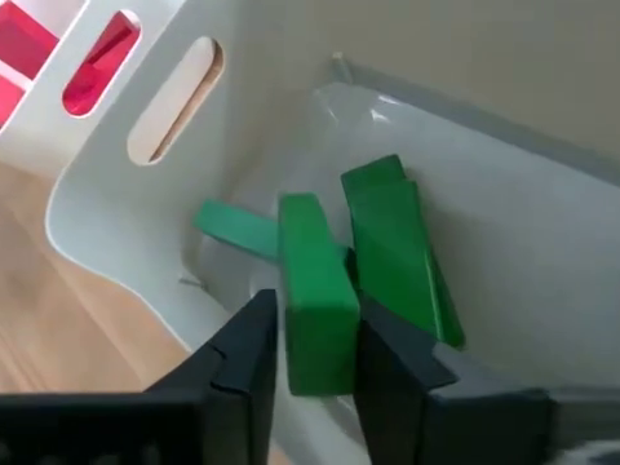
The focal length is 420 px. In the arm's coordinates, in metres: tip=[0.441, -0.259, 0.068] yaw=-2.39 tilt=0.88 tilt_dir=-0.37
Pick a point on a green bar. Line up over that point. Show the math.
Green bar: at (318, 304)
Going straight down, the gripper lands at: (313, 304)
Gap right in the picture ≈ 0.010 m
Gap up in the picture ≈ -0.007 m
Picture right, in the arm's axes = (cos(yaw), sin(yaw)) = (cos(-2.39), sin(-2.39)) = (-0.731, -0.683)
Picture up, in the arm's axes = (-sin(yaw), cos(yaw)) = (0.683, -0.731)
Move = gap right × picture right + gap up × picture up = 0.010 × (-0.731, -0.683) + (-0.007) × (0.683, -0.731) = (-0.012, -0.002) m
Goal = tip + move = (0.441, -0.259) + (-0.012, -0.002) = (0.429, -0.261) m
Length of the move = √((-0.012)² + (-0.002)²) = 0.012 m
Already lined up (within 0.02 m)? 0.012 < 0.02, so yes
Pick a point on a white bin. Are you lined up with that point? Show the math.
White bin: at (110, 221)
Going straight down, the gripper lands at: (313, 304)
Gap right in the picture ≈ -0.089 m
Gap up in the picture ≈ 0.044 m
Picture right, in the arm's axes = (cos(yaw), sin(yaw)) = (cos(-2.39), sin(-2.39)) = (-0.731, -0.683)
Picture up, in the arm's axes = (-sin(yaw), cos(yaw)) = (0.683, -0.731)
Move = gap right × picture right + gap up × picture up = -0.089 × (-0.731, -0.683) + 0.044 × (0.683, -0.731) = (0.095, 0.029) m
Goal = tip + move = (0.441, -0.259) + (0.095, 0.029) = (0.536, -0.230) m
Length of the move = √(0.095² + 0.029²) = 0.099 m
Lined up (within 0.02 m)? 0.099 ≥ 0.02, so no
